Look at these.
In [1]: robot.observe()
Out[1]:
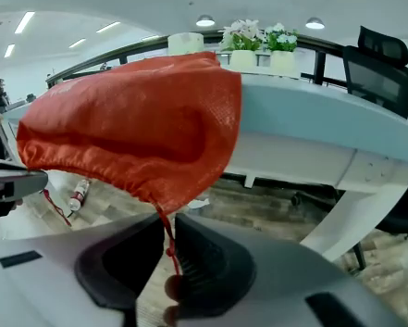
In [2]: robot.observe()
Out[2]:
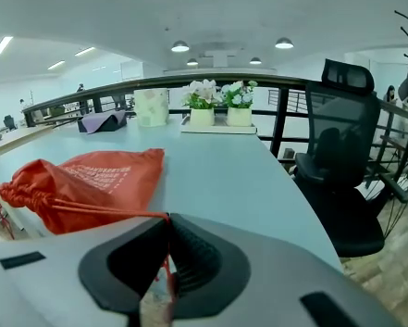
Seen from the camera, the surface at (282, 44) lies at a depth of 2890 millimeters.
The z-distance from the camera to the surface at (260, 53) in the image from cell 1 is 443 millimeters.
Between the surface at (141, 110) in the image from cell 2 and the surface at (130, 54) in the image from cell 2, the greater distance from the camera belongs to the surface at (130, 54) in the image from cell 2.
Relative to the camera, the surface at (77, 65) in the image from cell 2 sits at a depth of 3271 millimeters.
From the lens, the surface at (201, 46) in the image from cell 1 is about 511 millimeters away.
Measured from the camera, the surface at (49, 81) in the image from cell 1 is 926 millimeters away.
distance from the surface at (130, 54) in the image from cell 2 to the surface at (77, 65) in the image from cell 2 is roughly 3176 millimeters
